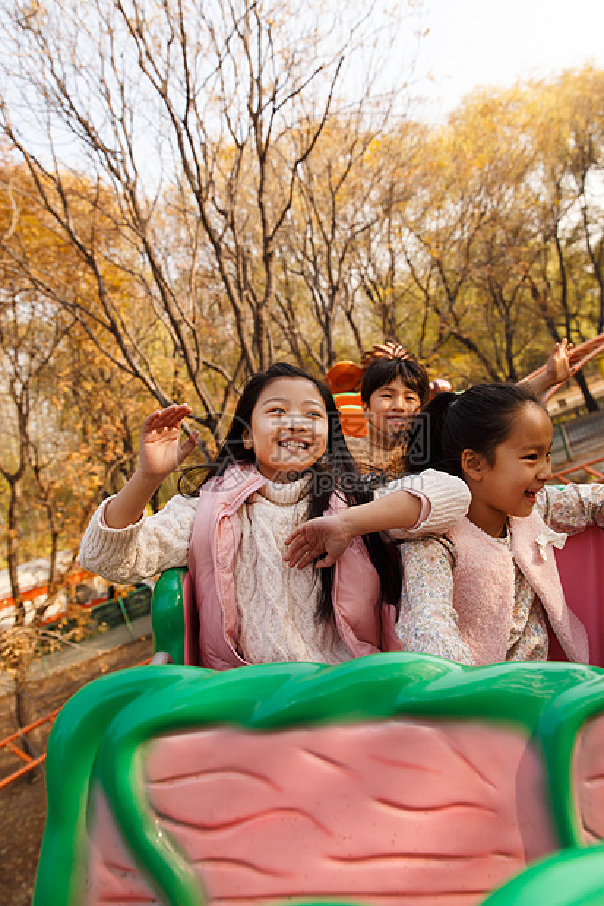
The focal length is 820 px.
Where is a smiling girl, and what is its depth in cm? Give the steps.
Position in the image: (256, 525)
Edge pixels: (98, 510), (446, 528)
Size in the image = √((446 − 98)² + (528 − 510)²) = 348 px
Actual size ≈ 60.8 cm
Depth = focal length × actual size / size in the image = 820 × 60.8 / 348 = 143.3 cm
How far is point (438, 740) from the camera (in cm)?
83.6
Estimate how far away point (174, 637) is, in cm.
139.8
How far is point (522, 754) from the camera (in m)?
0.82
